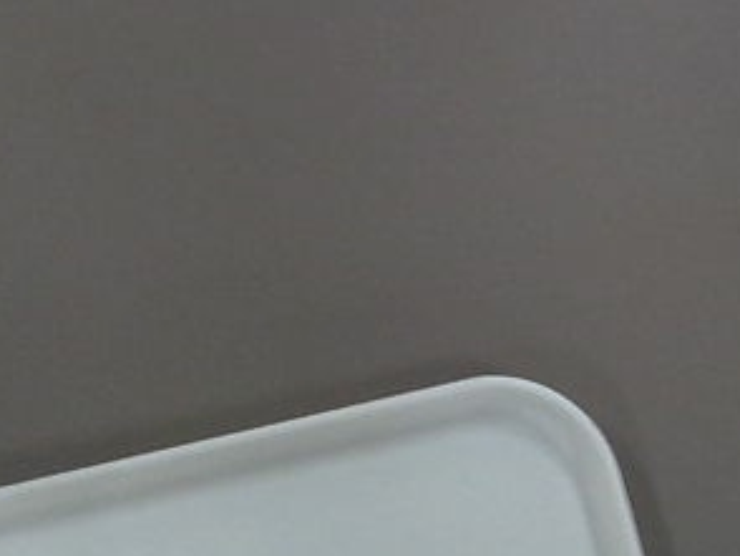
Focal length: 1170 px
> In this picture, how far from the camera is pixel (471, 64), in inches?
Looks like 14.0 in.
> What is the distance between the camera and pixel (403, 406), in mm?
The camera is 331 mm from pixel (403, 406).
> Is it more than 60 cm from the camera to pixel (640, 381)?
no
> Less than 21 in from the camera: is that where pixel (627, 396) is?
yes
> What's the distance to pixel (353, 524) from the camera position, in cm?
Maybe 32.6 cm.
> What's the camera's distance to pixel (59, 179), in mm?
The camera is 344 mm from pixel (59, 179).
